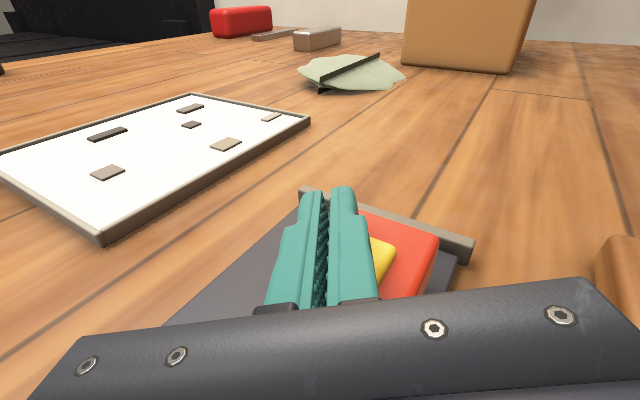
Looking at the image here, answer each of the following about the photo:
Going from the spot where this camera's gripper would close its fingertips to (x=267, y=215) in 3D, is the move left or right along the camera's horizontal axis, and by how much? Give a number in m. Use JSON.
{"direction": "left", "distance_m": 0.047}

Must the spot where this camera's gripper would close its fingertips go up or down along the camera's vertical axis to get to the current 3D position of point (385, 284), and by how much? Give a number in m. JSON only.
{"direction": "down", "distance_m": 0.031}

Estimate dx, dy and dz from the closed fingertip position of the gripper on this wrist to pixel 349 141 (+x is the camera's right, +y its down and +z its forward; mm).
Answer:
(29, -72, 211)

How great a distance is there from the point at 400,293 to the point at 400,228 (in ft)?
0.134

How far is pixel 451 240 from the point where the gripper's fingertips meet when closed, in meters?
0.092

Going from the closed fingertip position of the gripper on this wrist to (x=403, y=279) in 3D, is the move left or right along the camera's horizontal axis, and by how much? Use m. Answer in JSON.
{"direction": "right", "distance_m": 0.030}

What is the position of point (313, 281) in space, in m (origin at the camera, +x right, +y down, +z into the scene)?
(-0.002, 0.025, 0.093)

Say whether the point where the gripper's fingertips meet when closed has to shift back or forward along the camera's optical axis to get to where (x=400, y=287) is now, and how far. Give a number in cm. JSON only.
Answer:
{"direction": "back", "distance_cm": 2.7}

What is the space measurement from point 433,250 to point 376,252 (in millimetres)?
30

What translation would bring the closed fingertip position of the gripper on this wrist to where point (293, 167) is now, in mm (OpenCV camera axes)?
(-32, -36, 161)

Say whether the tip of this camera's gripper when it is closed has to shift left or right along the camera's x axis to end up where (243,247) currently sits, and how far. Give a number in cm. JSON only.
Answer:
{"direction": "left", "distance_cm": 5.9}

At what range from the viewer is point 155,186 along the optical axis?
0.268m

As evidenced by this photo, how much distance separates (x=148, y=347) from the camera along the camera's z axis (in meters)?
0.066

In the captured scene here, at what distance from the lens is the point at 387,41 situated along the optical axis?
38.87 inches

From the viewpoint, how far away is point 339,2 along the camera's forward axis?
1363 millimetres

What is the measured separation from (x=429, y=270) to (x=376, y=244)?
29 mm

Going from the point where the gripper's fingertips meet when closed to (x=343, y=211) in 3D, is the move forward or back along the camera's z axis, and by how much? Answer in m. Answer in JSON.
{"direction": "back", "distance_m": 0.028}

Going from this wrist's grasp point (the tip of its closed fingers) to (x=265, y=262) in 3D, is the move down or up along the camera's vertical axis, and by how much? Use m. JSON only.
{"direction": "down", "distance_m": 0.036}

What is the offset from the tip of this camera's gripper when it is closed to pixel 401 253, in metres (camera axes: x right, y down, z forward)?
(0.032, 0.021, -0.011)

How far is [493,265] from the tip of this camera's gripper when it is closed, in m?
0.124
